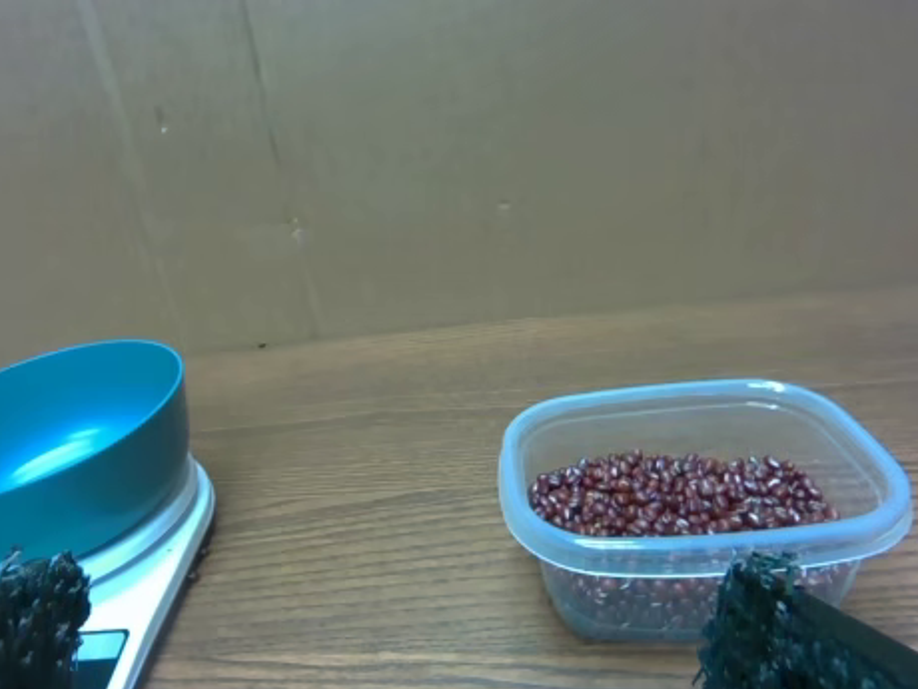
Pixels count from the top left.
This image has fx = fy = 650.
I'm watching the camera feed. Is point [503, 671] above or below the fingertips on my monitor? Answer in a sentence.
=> In the photo, point [503, 671] is below the fingertips.
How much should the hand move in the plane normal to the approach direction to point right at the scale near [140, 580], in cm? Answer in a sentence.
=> It's 14.1 cm left and 17.8 cm down in the gripper's frame.
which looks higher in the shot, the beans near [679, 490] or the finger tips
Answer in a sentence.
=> In the shot, the beans near [679, 490] appears higher than the finger tips.
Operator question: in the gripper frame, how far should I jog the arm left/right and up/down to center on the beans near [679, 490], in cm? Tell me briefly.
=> Shift 13.1 cm right and 11.6 cm down.
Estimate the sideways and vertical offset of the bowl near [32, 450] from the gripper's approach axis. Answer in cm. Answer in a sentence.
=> It's 24.5 cm left and 16.0 cm down in the gripper's frame.
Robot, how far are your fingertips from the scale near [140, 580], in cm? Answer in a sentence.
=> The gap from the gripper tips to the scale near [140, 580] is around 29.5 cm.
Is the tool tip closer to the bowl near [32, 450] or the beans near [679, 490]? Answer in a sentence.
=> From the fingertips, the nearer of the bowl near [32, 450] and the beans near [679, 490] is the beans.
